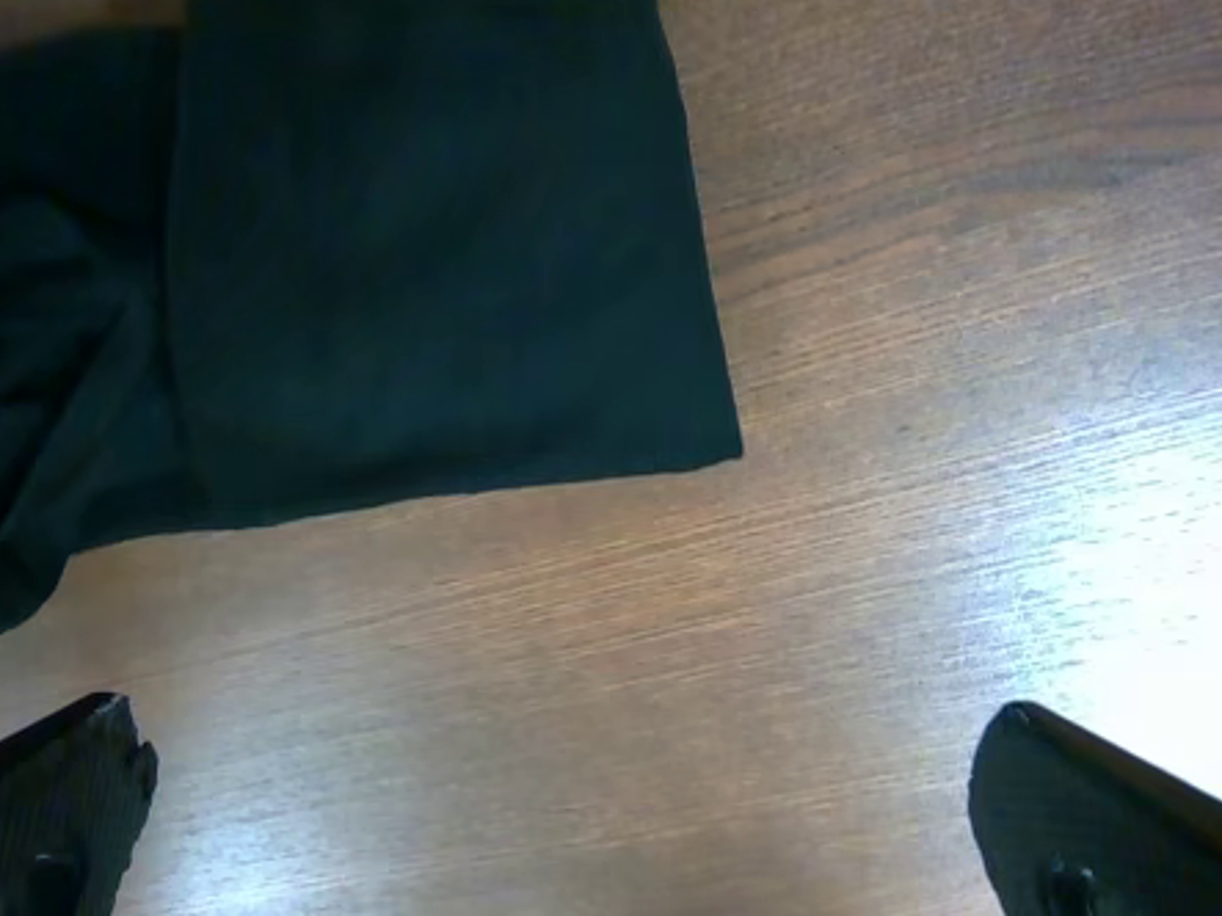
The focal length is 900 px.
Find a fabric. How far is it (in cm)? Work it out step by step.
Location: (249, 269)
Opposite edges: (149, 30), (265, 521)
Span in pixels = √((265 − 149)² + (521 − 30)²) = 505 px
Actual span ≈ 15.7 cm
Depth = focal length × actual span / span in pixels = 900 × 15.7 / 505 = 28.0 cm
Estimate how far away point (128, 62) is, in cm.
27.5
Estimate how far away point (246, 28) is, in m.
0.260
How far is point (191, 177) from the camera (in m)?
0.264
